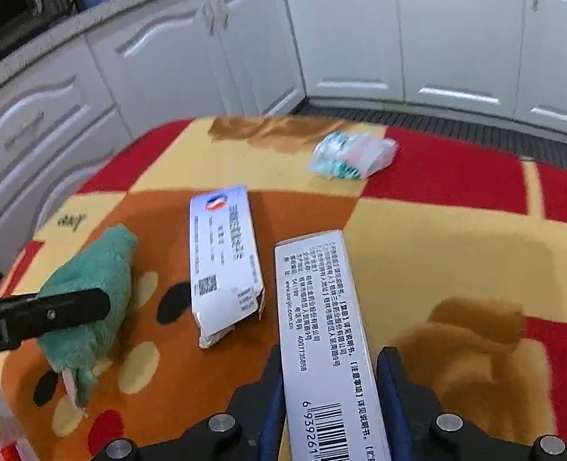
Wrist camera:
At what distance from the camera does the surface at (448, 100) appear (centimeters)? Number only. 119.4
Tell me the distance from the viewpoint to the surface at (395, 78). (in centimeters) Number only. 125.6
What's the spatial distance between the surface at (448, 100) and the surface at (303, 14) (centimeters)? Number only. 68.0
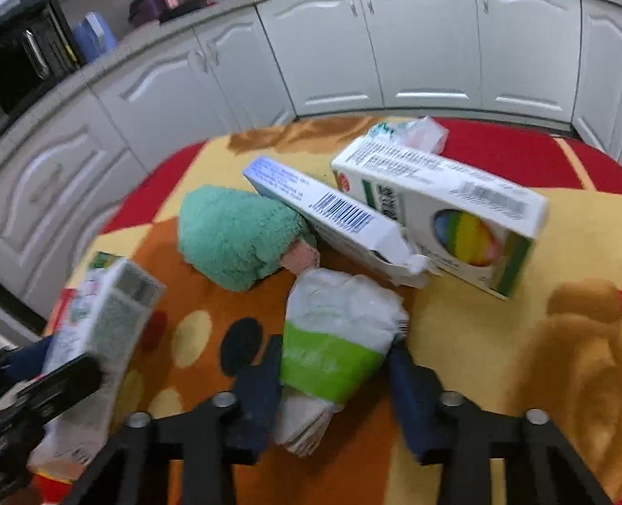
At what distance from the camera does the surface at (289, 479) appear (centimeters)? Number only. 10.0
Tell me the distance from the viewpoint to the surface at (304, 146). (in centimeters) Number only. 26.3
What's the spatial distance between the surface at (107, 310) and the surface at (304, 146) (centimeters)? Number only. 21.4
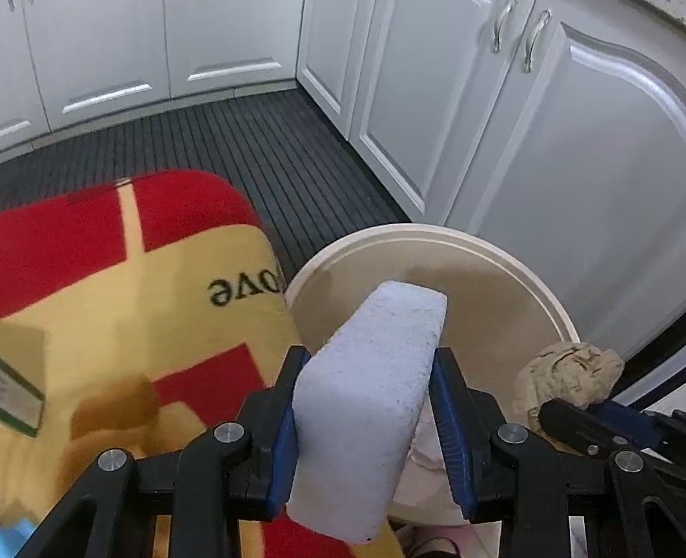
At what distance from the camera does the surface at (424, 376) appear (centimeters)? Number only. 10.4
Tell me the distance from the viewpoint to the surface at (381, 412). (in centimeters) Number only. 8.9
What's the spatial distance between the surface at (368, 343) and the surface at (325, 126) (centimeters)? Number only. 123.4
